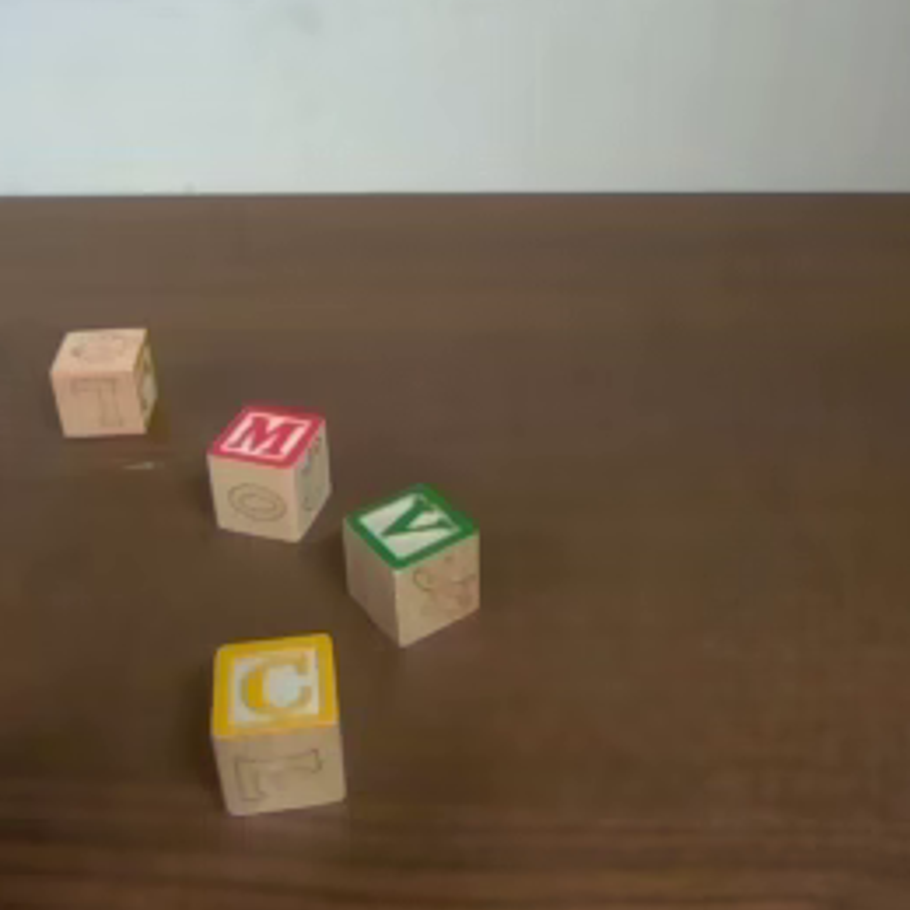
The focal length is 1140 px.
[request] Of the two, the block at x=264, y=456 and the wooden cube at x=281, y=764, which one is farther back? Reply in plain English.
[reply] The block is further.
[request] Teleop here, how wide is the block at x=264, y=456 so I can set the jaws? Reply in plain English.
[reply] The block at x=264, y=456: about 3.8 cm.
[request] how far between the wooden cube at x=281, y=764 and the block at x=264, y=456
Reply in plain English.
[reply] Roughly 11.1 cm.
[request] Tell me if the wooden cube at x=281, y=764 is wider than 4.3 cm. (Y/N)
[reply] N
